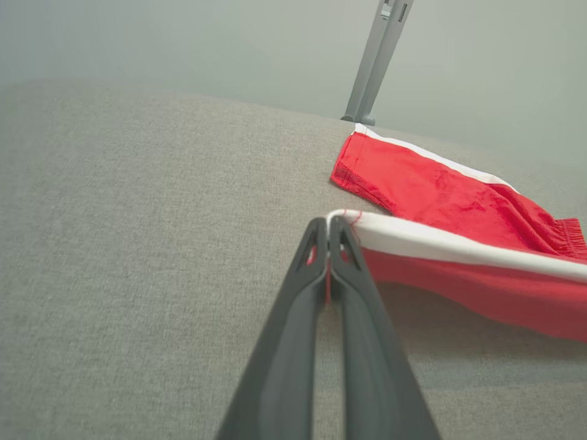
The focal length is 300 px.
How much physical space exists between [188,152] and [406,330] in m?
0.257

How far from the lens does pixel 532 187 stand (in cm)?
39.1

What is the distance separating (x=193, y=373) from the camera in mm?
182

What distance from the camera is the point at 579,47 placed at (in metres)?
0.546

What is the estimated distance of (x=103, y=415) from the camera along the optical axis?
16.3cm

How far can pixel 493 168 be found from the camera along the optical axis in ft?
1.336

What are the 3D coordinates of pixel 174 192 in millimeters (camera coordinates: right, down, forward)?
(-102, -24, 266)

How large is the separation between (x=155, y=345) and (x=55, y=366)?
5.2 centimetres

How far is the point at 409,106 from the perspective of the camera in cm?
65.4

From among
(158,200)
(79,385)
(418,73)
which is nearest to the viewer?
(79,385)

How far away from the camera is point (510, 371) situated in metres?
0.210

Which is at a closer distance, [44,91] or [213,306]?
[213,306]

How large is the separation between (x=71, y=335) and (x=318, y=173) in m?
0.239

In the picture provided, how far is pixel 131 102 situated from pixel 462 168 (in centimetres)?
40.3

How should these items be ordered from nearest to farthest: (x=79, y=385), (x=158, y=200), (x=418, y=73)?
(x=79, y=385), (x=158, y=200), (x=418, y=73)

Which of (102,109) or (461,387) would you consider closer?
(461,387)

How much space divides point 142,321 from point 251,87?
0.539m

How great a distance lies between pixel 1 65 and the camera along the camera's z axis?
1.905 feet

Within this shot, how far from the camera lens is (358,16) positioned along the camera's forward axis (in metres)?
0.515

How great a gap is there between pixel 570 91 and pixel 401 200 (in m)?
0.680

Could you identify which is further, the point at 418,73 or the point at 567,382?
the point at 418,73

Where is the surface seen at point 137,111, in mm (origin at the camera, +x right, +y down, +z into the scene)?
(-171, -120, 337)

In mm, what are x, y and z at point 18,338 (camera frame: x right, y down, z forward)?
(-157, 68, 177)
